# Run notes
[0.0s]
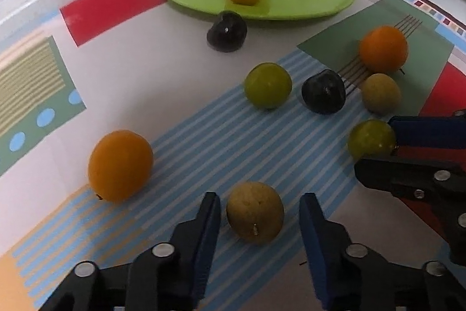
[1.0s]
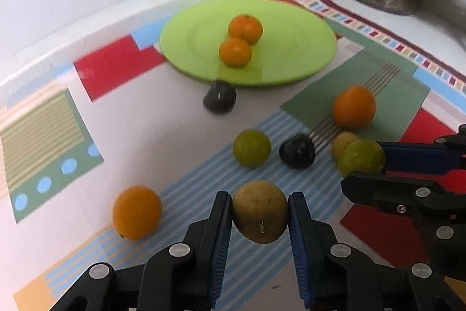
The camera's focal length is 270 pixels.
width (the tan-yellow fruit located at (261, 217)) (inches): 0.9
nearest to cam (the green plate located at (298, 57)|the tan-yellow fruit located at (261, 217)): tan-yellow fruit
